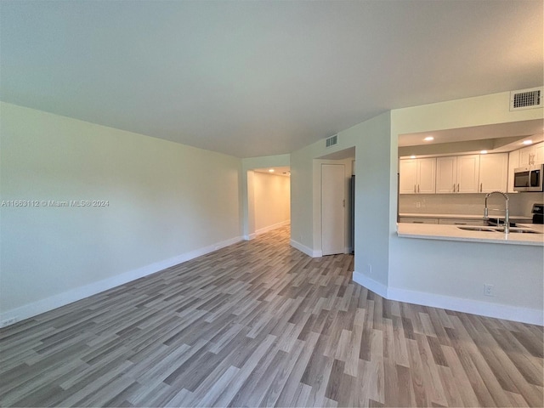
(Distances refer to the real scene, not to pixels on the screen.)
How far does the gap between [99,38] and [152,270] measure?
149 inches

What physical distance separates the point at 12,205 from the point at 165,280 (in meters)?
2.20

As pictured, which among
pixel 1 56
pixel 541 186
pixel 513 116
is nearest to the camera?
pixel 1 56

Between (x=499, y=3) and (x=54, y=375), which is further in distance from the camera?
(x=54, y=375)

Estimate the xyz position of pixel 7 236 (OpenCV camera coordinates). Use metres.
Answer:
(-3.18, 0.39, 2.51)

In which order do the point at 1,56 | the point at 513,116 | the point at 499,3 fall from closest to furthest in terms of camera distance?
1. the point at 499,3
2. the point at 1,56
3. the point at 513,116

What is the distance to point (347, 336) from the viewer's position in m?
2.24

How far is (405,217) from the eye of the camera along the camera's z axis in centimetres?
492

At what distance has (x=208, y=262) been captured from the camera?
4746mm

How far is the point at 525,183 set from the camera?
3.70 meters

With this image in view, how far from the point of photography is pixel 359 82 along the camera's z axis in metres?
2.08

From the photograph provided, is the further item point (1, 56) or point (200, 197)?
point (200, 197)

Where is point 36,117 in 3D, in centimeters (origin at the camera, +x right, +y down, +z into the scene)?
(-303, -111, 270)

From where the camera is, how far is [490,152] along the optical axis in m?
4.30

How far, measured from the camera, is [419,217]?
189 inches

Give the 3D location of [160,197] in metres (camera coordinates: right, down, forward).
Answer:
(-2.27, -0.13, 4.25)

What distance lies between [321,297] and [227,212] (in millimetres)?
3806

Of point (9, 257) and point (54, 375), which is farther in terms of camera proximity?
point (9, 257)

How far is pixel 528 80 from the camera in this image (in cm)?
212

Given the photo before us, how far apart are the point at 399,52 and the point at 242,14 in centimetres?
123

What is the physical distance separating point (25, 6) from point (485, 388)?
157 inches

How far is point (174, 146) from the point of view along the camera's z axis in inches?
177

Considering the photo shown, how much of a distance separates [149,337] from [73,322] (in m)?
1.13
